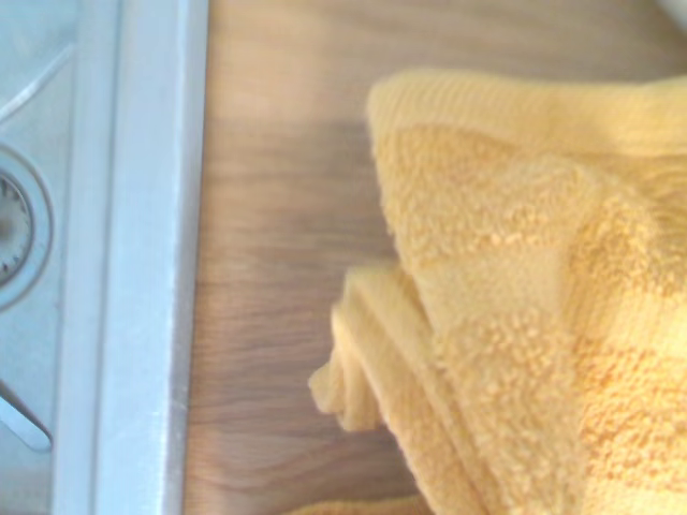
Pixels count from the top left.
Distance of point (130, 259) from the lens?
19.6 cm
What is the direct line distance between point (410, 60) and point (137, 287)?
11.3 cm
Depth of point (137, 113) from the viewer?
19.6 cm
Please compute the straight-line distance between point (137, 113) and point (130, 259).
4.4 cm
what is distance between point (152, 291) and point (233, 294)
2.6 cm
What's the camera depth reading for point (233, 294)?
21.1 cm
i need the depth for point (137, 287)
19.6 cm
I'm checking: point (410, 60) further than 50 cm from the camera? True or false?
false
